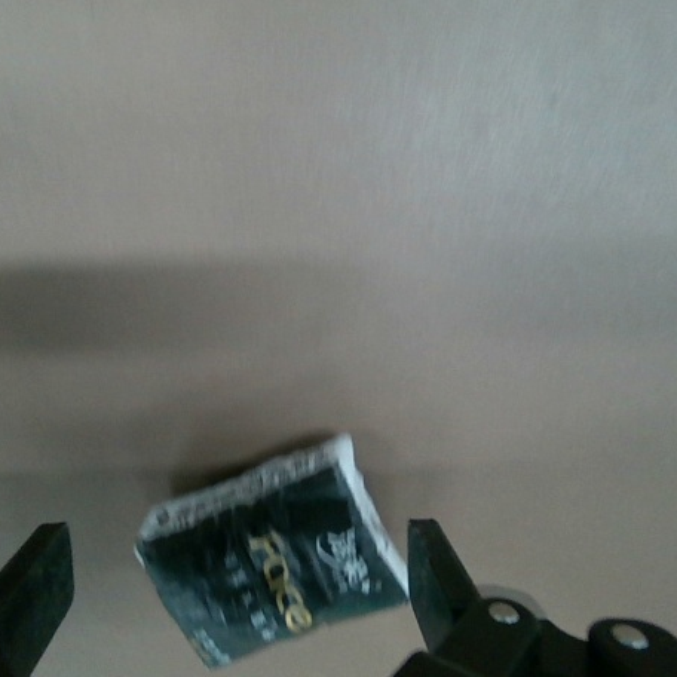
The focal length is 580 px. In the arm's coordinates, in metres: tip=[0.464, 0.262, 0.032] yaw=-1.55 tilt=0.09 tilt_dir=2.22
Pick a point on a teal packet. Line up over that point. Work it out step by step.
Teal packet: at (256, 558)
Where the gripper would land: (243, 520)
Error right in the image ≈ 0.004 m
Error up in the image ≈ -0.011 m
Image right, in the arm's axes = (cos(yaw), sin(yaw)) = (cos(-1.55), sin(-1.55)) = (0.021, -1.000)
Image up, in the arm's axes = (-sin(yaw), cos(yaw)) = (1.000, 0.021)
Move = error right * image right + error up * image up = 0.004 * (0.021, -1.000) + (-0.011) * (1.000, 0.021) = (-0.011, -0.004) m
New position = tip + move = (0.464, 0.262) + (-0.011, -0.004) = (0.453, 0.258) m
Length of the move = sqrt((-0.011)^2 + (-0.004)^2) = 0.012 m
Lined up to begin with (within 0.02 m)? 0.012 < 0.02, so yes
